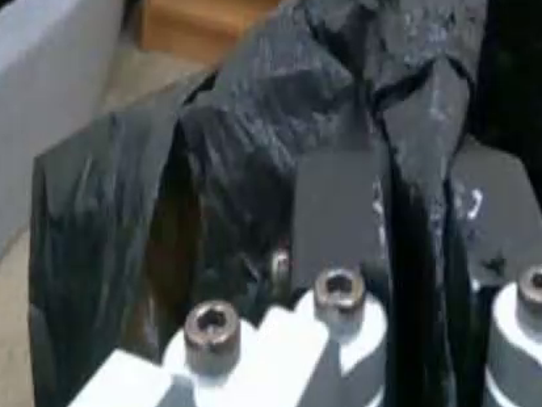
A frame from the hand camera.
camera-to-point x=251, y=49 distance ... 14.7 cm
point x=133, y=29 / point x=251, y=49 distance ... 102.0 cm
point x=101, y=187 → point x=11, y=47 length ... 55.5 cm
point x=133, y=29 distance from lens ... 112.1 cm
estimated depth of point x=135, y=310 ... 14.2 cm
